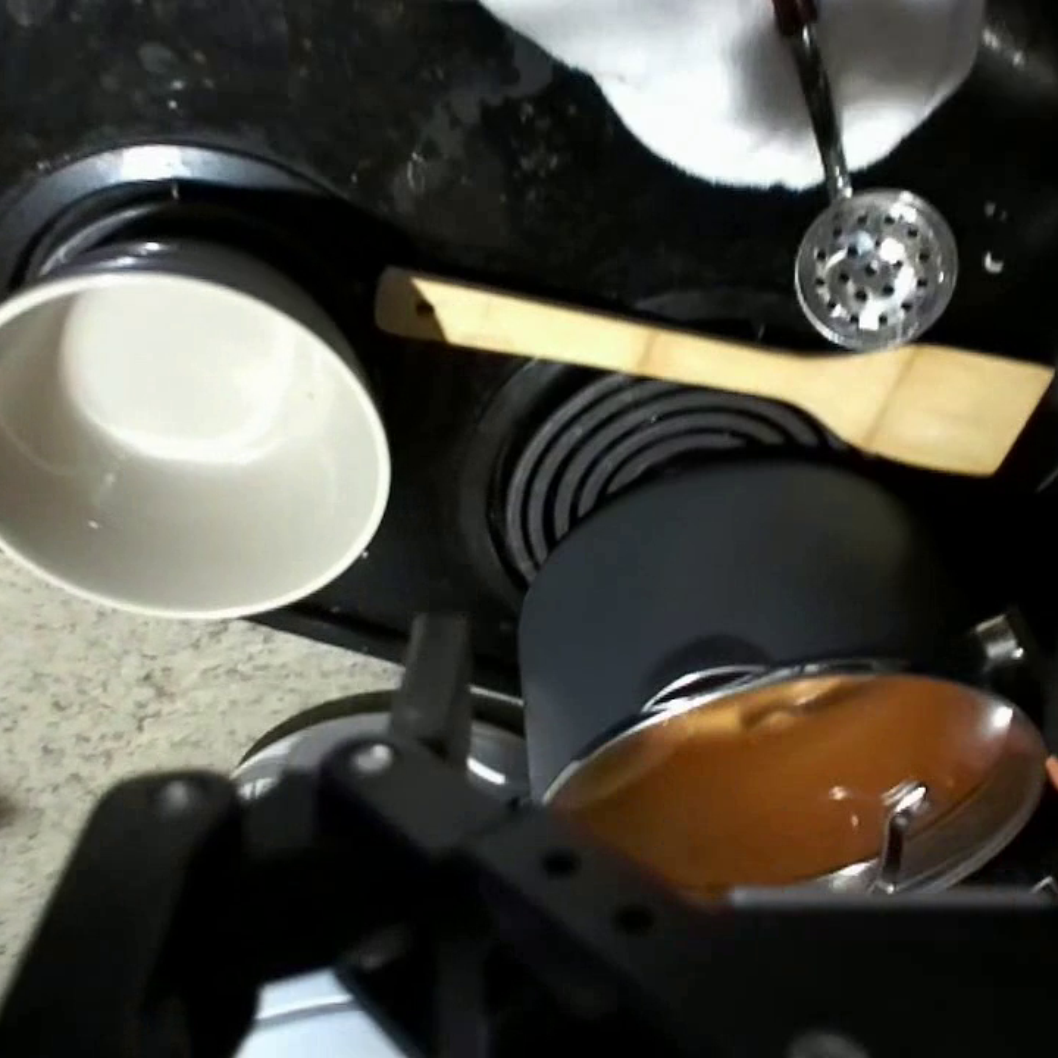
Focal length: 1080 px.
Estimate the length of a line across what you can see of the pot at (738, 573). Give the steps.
Real size ≈ 19.3 cm
Opposite edges: (518, 657), (926, 534)
Size in pixels = √((926 − 518)² + (657 − 534)²) = 426 px
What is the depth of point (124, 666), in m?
0.648
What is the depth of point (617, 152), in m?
0.421
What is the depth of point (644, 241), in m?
0.447
